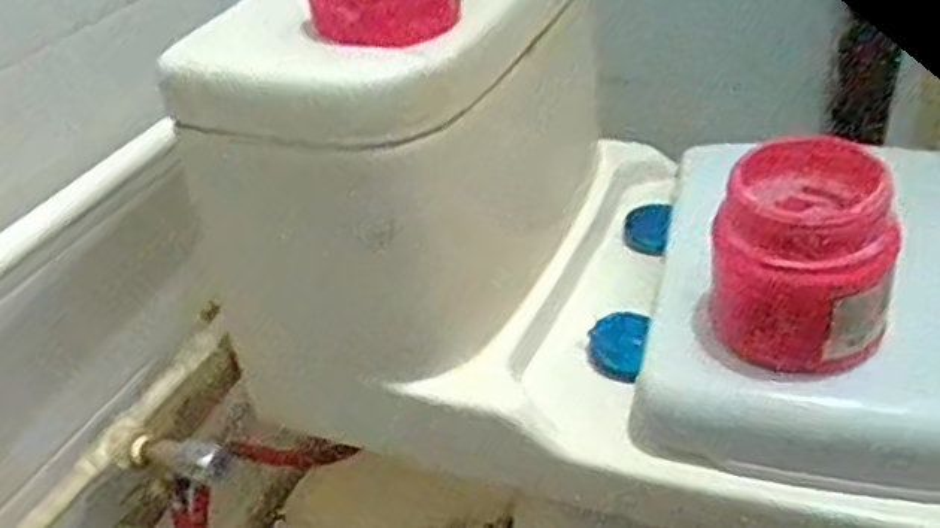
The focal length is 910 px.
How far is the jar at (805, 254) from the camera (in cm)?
52.7
